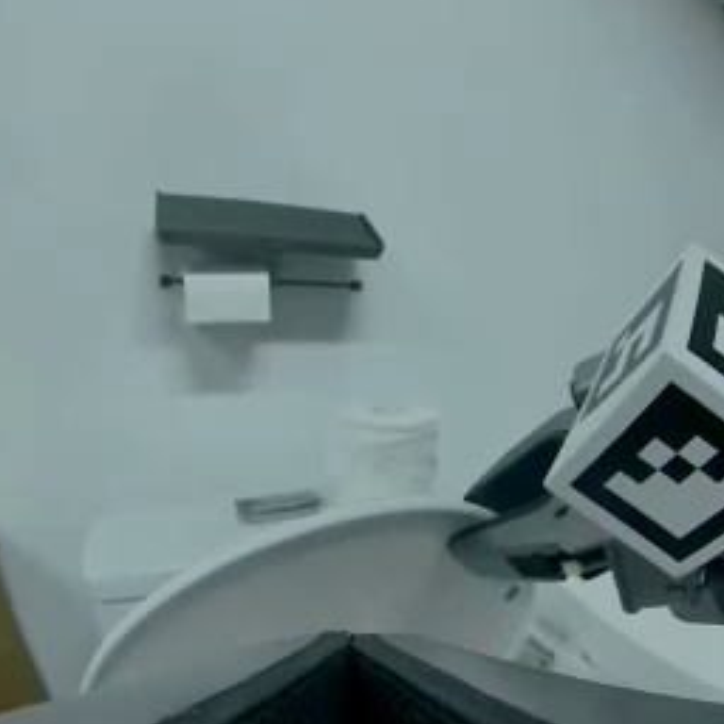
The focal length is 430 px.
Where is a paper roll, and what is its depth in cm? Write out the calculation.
Location: (219, 295)
Opposite edges: (185, 298), (270, 298)
Span in the image = 270 - 185 = 85 px
Actual span ≈ 10.2 cm
Depth = focal length × actual span / span in the image = 430 × 10.2 / 85 = 51.6 cm
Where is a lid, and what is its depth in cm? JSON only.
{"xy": [137, 552], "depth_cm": 34.2}
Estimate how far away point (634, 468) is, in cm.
11.8
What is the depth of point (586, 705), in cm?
6.5
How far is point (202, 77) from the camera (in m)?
0.466
